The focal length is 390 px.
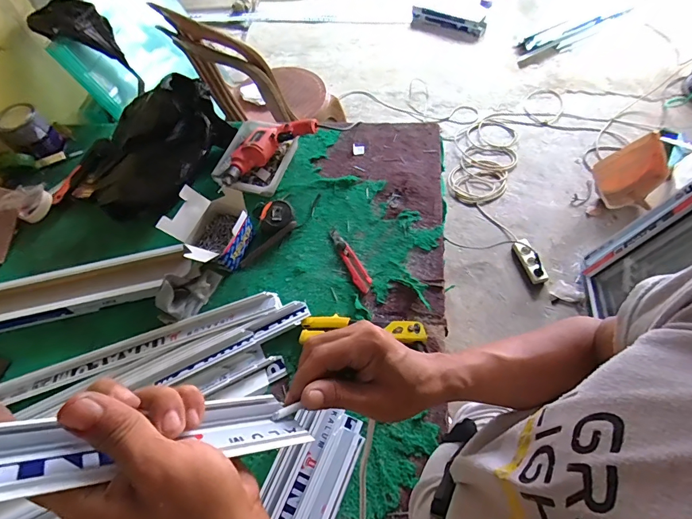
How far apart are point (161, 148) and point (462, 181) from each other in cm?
128.7

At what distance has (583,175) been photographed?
1.750m

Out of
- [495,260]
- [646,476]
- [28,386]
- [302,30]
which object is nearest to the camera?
[646,476]

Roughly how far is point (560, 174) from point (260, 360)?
1.627 meters

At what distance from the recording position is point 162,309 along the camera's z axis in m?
0.786

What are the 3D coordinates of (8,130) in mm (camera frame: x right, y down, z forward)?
(-913, -351, 1080)

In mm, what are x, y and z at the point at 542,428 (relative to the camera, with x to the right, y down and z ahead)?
(145, 124, 287)

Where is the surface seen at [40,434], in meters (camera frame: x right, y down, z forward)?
(-0.170, 0.097, 0.221)

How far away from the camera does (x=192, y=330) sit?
0.818m

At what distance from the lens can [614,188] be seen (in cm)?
165.3

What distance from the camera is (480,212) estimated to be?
1.717 metres

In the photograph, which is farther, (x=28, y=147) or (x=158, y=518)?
(x=28, y=147)

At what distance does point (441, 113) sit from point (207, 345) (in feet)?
5.828

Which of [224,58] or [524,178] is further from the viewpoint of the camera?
[524,178]

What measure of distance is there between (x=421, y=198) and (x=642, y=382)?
0.748m

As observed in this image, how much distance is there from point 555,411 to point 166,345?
2.345 feet

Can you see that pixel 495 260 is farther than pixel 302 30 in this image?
No

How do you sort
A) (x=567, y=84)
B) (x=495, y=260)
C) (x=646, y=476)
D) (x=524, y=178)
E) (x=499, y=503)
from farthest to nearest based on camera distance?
(x=567, y=84) > (x=524, y=178) > (x=495, y=260) > (x=499, y=503) > (x=646, y=476)

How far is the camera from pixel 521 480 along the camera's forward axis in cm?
27.3

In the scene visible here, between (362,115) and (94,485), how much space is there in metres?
2.137

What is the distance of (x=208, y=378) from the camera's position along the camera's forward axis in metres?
0.762

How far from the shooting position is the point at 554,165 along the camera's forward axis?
71.35 inches

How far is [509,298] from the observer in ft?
4.875
